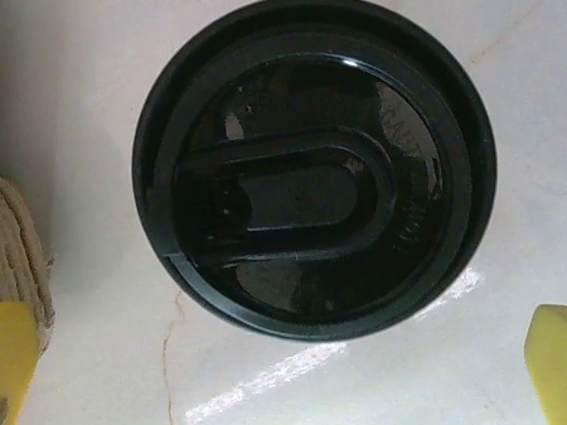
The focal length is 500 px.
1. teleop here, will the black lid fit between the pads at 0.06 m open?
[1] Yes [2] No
2
